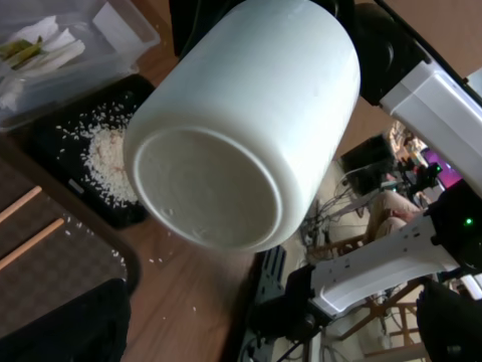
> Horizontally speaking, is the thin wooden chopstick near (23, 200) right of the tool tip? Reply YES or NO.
NO
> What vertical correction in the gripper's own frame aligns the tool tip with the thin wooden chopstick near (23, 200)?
Go 11.6 cm down.
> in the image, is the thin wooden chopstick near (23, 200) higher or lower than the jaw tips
In the image, the thin wooden chopstick near (23, 200) appears higher than the jaw tips.
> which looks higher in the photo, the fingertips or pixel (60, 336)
The fingertips are higher in the photo.
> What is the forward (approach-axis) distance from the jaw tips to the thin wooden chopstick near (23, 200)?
About 26.1 cm along the axis.
